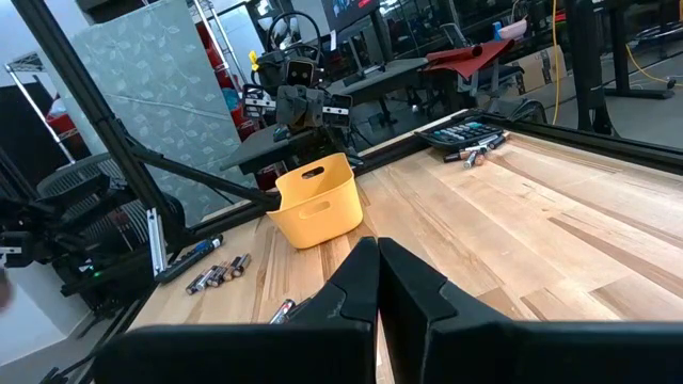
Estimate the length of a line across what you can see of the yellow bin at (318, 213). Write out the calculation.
Physical span ≈ 12.8 cm
Edge pixels: (273, 219), (355, 187)
Span in the image = √((355 - 273)² + (219 - 187)²) = 88 px
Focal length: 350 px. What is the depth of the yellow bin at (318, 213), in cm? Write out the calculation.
Distance from the camera = focal length · physical span / span in the image = 350 · 12.8 / 88 = 50.9 cm
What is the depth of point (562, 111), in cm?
286.8
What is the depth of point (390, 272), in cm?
8.4
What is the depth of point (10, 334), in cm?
240.4
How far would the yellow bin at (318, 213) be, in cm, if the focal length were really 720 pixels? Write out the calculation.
Distance from the camera = focal length · physical span / span in the image = 720 · 12.8 / 88 = 104.7 cm
